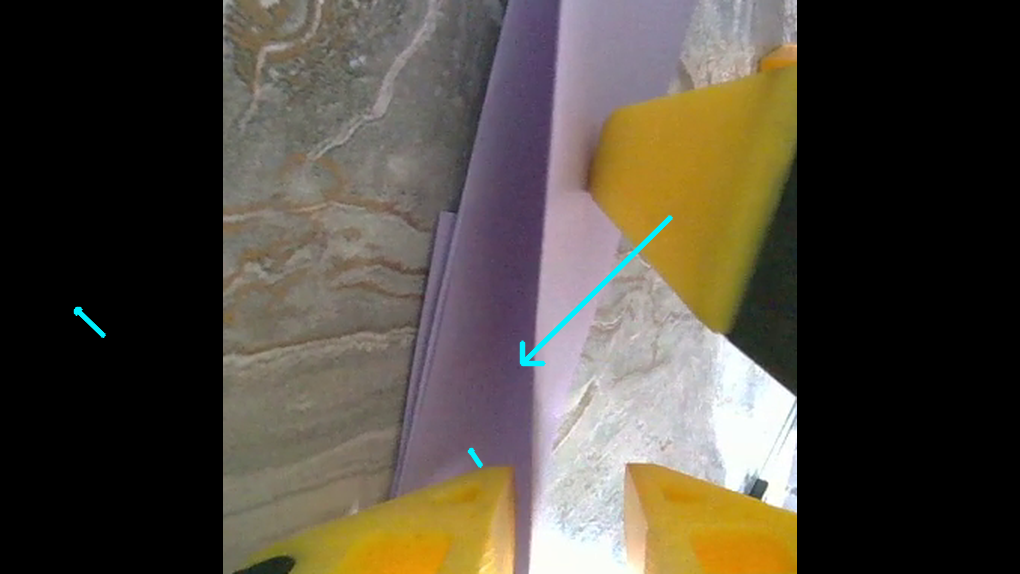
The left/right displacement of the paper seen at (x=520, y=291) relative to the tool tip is 0.009 m to the left.
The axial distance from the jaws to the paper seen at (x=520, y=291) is 0.030 m.
